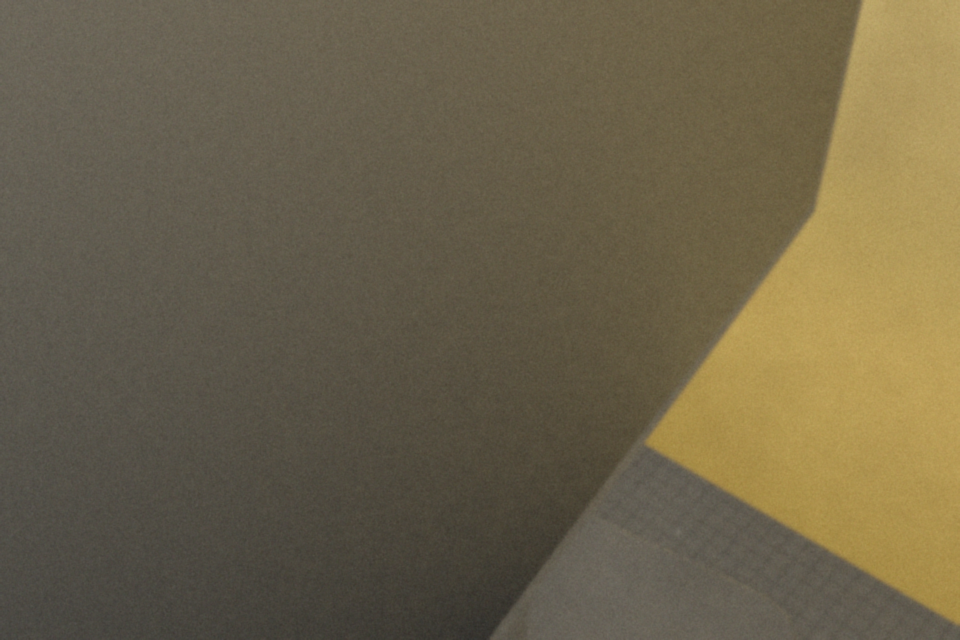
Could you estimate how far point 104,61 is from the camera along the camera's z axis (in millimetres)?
237

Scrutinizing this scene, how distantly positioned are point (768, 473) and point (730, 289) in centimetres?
25.0

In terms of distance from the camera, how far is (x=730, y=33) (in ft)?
1.681

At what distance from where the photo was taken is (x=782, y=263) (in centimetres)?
78.3

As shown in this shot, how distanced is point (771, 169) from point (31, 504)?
0.424 meters

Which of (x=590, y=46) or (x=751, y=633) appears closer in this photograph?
(x=590, y=46)

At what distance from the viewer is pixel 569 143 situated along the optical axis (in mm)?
421

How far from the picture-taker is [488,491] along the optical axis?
1.540 ft

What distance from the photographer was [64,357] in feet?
0.841

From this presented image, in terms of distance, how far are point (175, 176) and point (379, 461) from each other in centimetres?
13.9

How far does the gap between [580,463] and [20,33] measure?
35.2 centimetres

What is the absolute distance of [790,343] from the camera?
80.6 cm

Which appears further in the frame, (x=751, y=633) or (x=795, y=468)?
(x=795, y=468)

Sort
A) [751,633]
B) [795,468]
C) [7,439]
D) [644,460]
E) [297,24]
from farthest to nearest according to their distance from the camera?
[795,468]
[644,460]
[751,633]
[297,24]
[7,439]

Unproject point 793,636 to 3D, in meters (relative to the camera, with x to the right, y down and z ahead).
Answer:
(0.126, 0.127, 0.628)

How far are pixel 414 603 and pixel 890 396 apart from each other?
0.403m

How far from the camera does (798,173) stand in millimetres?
674

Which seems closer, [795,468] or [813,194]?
[813,194]

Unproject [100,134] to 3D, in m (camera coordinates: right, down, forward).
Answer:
(-0.059, -0.029, 0.243)

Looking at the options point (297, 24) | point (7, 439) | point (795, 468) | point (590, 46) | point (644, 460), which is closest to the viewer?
point (7, 439)

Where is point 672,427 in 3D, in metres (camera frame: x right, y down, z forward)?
(0.111, 0.062, 0.899)

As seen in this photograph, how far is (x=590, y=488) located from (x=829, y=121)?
0.223 metres

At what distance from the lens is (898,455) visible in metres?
0.797
